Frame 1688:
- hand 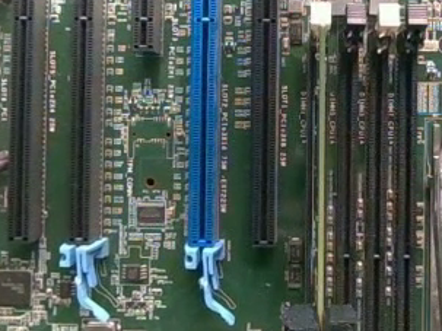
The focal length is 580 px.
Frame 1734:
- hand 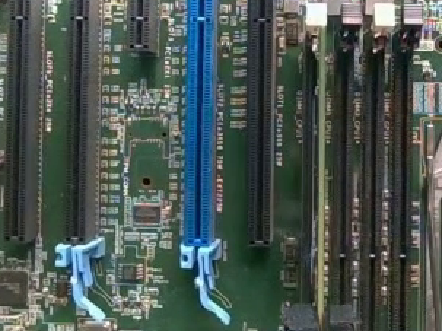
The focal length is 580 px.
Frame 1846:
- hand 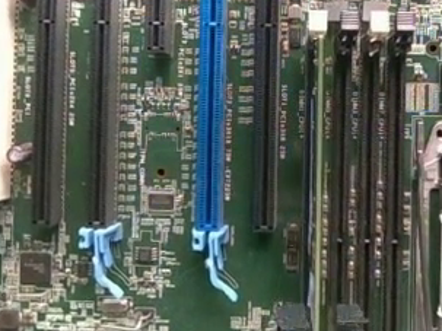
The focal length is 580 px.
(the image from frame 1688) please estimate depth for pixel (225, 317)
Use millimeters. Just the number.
194
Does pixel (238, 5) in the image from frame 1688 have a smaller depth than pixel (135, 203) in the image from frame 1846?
yep
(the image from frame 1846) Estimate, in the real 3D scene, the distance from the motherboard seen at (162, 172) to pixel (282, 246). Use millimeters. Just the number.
54
